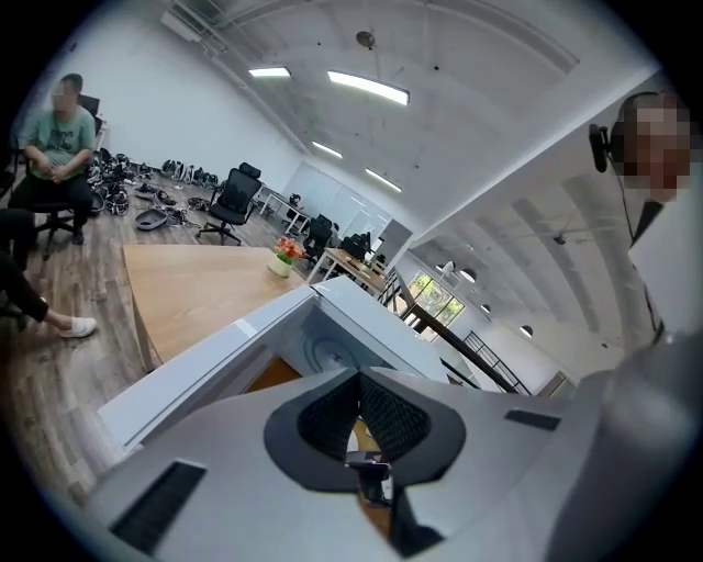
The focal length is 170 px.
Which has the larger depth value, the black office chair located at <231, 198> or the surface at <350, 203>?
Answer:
surface at <350, 203>
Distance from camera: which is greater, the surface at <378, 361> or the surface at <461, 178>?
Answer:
surface at <461, 178>
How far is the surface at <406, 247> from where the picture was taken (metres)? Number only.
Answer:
5.67
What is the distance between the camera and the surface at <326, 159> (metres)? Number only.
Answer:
5.35
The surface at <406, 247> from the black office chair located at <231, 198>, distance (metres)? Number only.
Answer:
5.22
